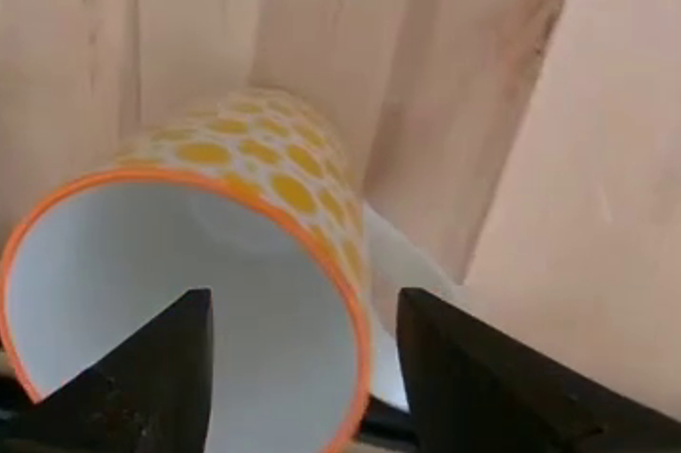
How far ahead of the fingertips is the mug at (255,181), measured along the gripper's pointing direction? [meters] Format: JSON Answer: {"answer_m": 0.023}
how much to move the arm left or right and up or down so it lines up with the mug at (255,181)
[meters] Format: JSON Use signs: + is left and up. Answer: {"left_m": 0.010, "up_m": 0.017}
